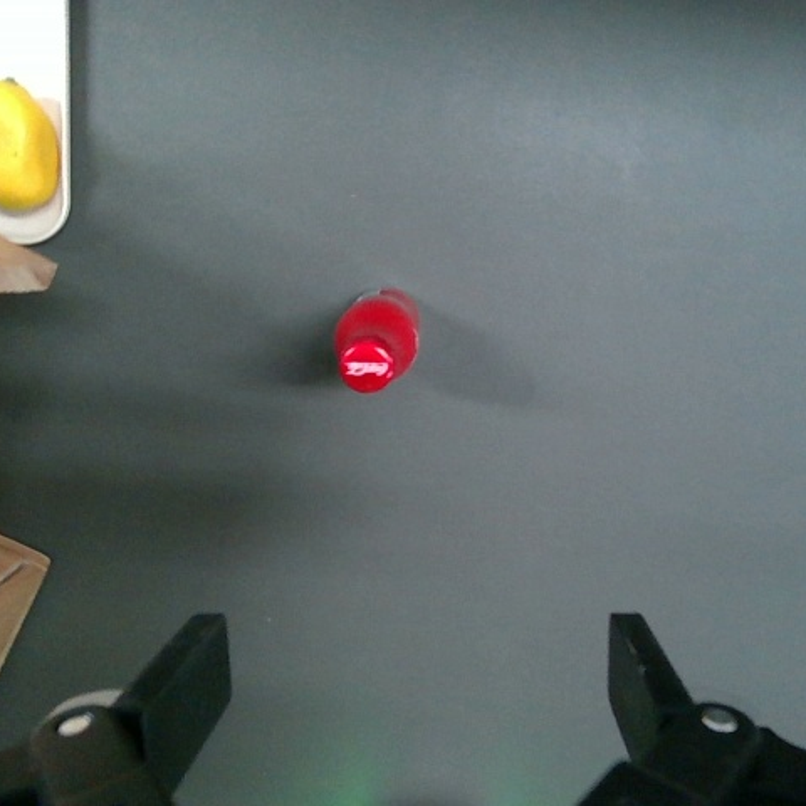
1. Is the yellow lemon near (10, 146) positioned less than 100 cm from the arm's fingertips? Answer yes or no.
yes
